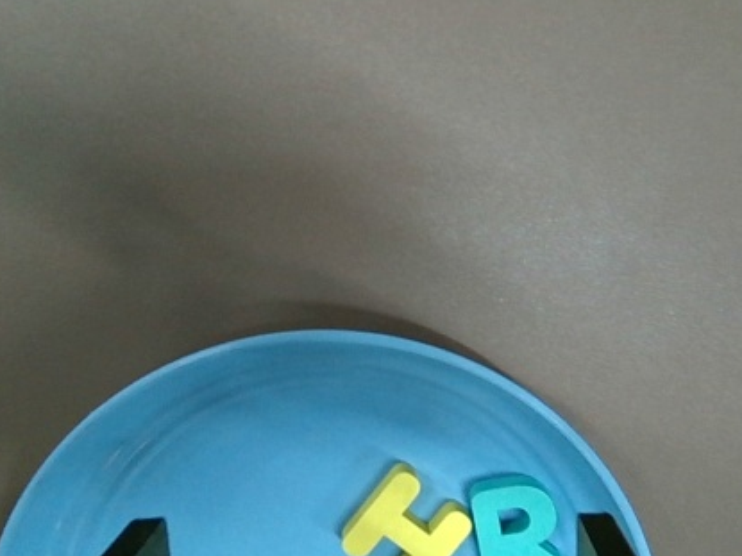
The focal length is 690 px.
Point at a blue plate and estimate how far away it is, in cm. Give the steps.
Position in the image: (256, 440)
Edge pixels: (13, 514), (633, 514)
Span in the image = 633 - 13 = 620 px
True span ≈ 17.2 cm
Depth = focal length · true span / span in the image = 690 · 17.2 / 620 = 19.1 cm
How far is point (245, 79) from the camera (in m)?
0.202
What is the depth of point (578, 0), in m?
0.204
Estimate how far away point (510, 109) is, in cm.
20.7
